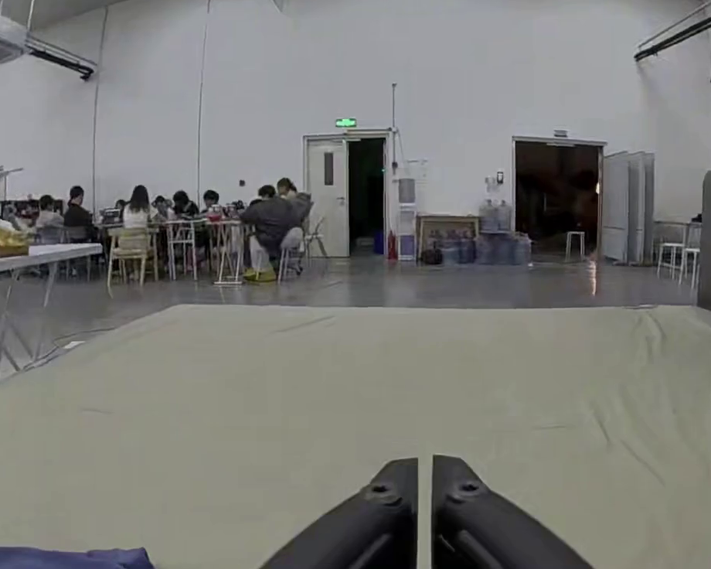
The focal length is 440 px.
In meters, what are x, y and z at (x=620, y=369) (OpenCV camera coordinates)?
(0.555, 0.188, 0.808)

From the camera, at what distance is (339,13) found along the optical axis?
663.2 centimetres

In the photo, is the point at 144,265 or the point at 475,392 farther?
the point at 144,265

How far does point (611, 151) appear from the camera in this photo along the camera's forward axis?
6.444 meters

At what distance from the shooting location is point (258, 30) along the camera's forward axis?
269.11 inches

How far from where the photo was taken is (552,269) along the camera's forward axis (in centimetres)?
586.4

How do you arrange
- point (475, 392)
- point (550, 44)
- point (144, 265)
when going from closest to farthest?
point (475, 392) → point (144, 265) → point (550, 44)

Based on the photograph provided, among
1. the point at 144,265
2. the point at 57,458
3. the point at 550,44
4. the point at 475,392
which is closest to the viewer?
the point at 57,458

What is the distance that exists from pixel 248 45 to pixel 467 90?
3.891 m

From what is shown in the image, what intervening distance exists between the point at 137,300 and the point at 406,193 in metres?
4.399

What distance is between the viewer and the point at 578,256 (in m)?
7.163

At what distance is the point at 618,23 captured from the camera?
235.56 inches

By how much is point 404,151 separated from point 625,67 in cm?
433.5

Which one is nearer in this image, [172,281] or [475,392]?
[475,392]

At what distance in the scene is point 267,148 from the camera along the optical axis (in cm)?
717.3

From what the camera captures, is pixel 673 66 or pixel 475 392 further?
pixel 673 66

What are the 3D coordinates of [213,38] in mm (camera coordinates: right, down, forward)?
(-2687, -4364, 6933)

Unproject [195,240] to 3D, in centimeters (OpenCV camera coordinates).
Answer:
(-208.3, -54.9, 550.6)

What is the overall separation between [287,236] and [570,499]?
15.486 feet

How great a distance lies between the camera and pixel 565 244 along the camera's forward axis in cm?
726.1

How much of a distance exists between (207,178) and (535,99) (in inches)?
228.02

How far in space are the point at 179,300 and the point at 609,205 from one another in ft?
20.945

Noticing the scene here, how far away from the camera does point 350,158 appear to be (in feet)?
23.594
